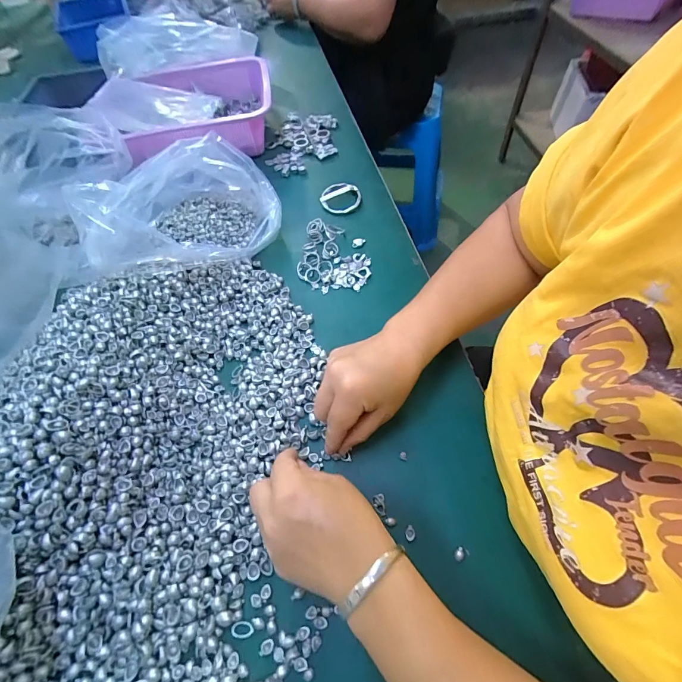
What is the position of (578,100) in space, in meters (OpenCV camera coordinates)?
(0.786, -0.794, 1.169)

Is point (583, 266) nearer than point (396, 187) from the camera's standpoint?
Yes

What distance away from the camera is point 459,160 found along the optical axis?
1657 millimetres

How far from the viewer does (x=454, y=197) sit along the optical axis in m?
1.570

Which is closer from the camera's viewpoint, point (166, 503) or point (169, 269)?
point (166, 503)

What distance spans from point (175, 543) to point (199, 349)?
189 mm

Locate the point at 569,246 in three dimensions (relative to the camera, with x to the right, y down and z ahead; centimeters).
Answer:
(15.4, -6.4, 23.7)

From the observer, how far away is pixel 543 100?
1.742 metres

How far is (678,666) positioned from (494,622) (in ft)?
0.474

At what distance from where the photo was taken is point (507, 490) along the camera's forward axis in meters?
0.257

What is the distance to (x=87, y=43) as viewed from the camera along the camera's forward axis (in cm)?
80.9

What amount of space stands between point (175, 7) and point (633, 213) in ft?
3.100

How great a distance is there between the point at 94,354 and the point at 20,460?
0.343 ft

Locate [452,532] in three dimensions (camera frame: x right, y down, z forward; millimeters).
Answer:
(92, 158, 292)

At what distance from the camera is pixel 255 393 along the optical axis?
369 millimetres

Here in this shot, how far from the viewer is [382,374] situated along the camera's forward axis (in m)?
0.291

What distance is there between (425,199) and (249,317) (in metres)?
1.033

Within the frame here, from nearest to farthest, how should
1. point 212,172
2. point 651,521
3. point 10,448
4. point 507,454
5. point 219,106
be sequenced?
point 651,521, point 507,454, point 10,448, point 212,172, point 219,106

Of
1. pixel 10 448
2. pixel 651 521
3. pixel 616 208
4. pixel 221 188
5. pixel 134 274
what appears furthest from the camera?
pixel 221 188

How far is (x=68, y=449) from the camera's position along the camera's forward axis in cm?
30.3

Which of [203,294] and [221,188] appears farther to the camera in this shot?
[221,188]

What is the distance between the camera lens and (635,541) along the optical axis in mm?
163

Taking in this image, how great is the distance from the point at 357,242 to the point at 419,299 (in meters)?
0.169
